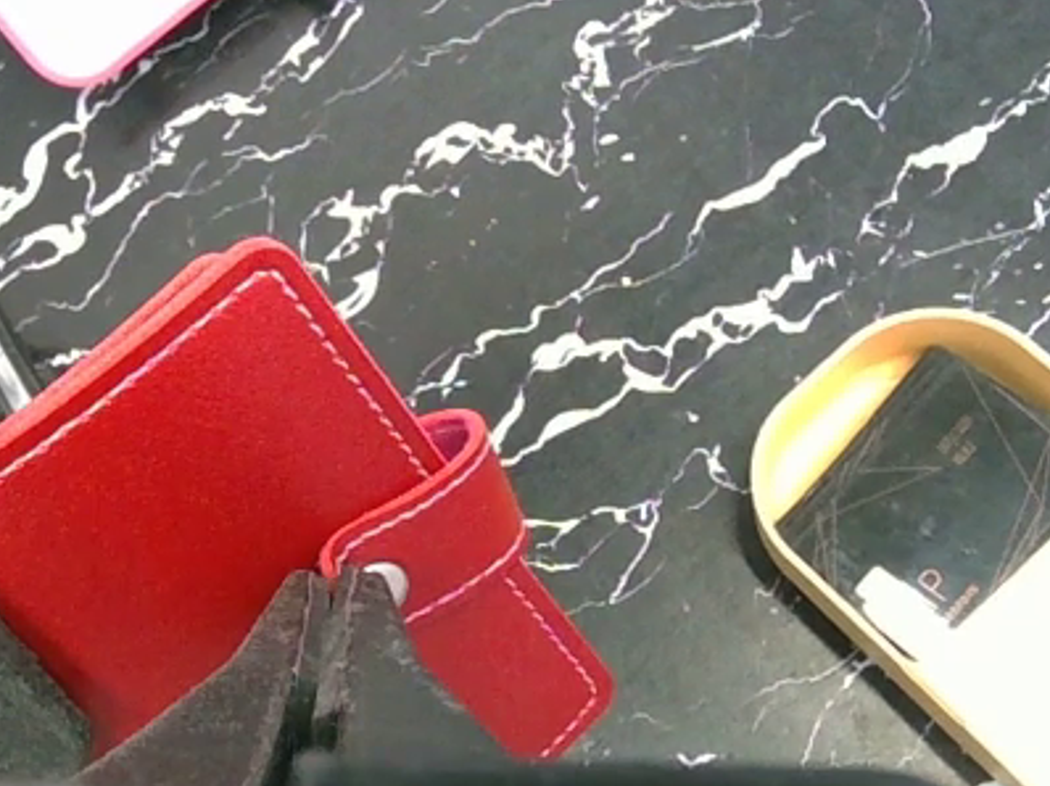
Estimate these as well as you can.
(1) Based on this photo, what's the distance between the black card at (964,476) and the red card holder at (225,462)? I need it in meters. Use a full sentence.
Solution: The estimated distance from the red card holder at (225,462) to the black card at (964,476) is 0.307 meters.
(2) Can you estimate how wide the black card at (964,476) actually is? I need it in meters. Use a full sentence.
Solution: To fit around the black card at (964,476), the fingers should spread 0.063 meters.
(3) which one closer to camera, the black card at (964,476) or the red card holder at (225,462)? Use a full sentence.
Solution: Out of the black card at (964,476) and the red card holder at (225,462), closest to the camera is the red card holder.
